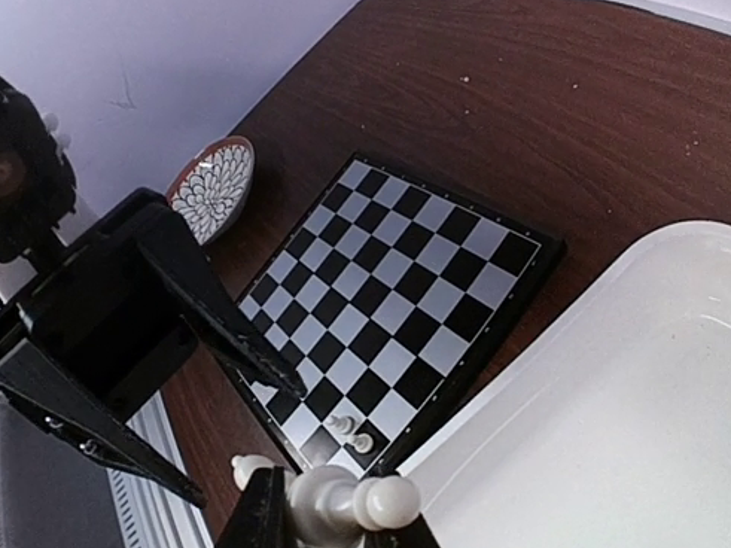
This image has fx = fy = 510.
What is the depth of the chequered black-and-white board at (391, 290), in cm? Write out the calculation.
True span ≈ 27.0 cm
Opposite edges: (285, 445), (457, 197)
Apparent span = √((457 - 285)² + (445 - 197)²) = 302 px
Distance = focal length × true span / apparent span = 510 × 27.0 / 302 = 45.6 cm
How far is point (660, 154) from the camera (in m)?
0.354
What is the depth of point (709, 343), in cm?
25.8
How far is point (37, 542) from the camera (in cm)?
55.9
